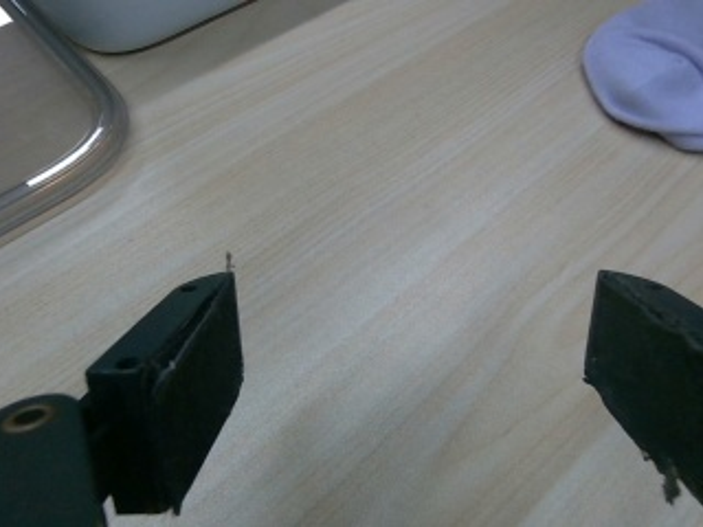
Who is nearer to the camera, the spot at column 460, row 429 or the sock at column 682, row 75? spot at column 460, row 429
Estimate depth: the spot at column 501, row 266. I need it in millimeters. 154
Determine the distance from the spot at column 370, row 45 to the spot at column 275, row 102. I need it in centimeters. 5.4
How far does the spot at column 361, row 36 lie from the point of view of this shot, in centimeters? 21.8
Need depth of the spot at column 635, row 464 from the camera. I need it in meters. 0.121
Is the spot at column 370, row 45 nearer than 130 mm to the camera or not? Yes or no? No.
